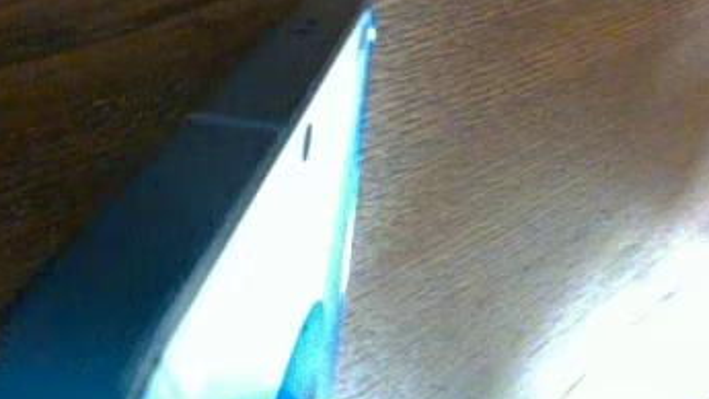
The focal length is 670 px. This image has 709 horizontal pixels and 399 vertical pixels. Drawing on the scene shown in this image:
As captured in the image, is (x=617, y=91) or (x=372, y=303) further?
(x=617, y=91)

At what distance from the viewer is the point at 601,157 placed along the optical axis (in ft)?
0.555

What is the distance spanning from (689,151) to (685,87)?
0.030m

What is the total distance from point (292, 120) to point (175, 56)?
0.019m

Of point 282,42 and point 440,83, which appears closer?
point 282,42

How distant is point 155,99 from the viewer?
0.253 feet

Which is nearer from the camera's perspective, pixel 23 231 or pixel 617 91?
pixel 23 231

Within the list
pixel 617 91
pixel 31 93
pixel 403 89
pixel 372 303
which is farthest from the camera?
pixel 617 91

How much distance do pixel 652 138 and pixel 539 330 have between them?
0.058m

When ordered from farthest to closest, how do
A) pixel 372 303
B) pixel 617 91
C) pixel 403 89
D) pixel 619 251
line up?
pixel 619 251 → pixel 617 91 → pixel 372 303 → pixel 403 89

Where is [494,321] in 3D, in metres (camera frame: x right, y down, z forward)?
(0.033, 0.030, 0.170)

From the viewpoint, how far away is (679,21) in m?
0.165

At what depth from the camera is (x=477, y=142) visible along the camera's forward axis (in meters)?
0.130

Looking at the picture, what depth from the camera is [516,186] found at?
14.7 centimetres

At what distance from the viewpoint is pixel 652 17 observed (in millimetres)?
155

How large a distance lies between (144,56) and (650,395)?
30.2 centimetres

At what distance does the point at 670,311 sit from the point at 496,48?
7.53 inches

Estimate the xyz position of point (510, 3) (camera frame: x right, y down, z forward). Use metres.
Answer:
(0.026, -0.033, 0.118)

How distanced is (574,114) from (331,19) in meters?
0.086

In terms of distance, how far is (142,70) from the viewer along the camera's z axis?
0.075 metres

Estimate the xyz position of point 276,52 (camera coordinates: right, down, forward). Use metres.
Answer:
(-0.009, -0.017, 0.077)

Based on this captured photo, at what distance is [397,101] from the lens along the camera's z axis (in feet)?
0.358

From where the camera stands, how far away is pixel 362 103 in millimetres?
91
